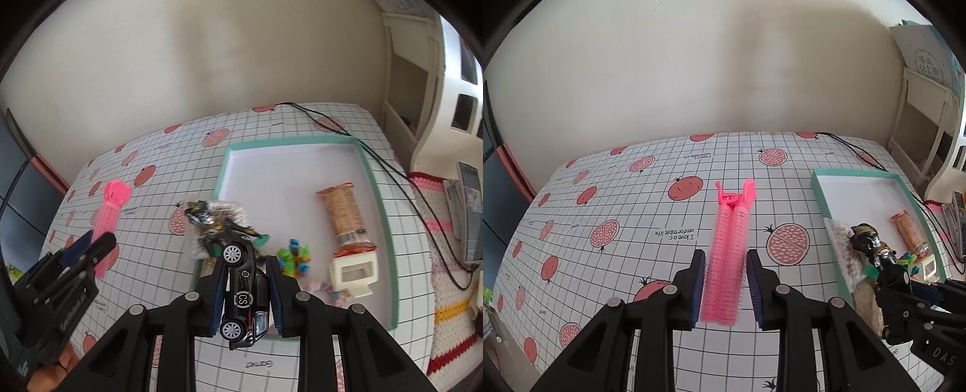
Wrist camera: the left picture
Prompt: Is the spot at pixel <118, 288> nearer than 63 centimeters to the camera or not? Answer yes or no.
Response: Yes.

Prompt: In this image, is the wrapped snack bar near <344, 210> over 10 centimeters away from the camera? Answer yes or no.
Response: Yes.

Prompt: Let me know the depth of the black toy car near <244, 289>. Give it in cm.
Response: 9.5 centimeters.

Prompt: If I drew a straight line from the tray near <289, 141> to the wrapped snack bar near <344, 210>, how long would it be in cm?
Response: 16.7 centimeters.

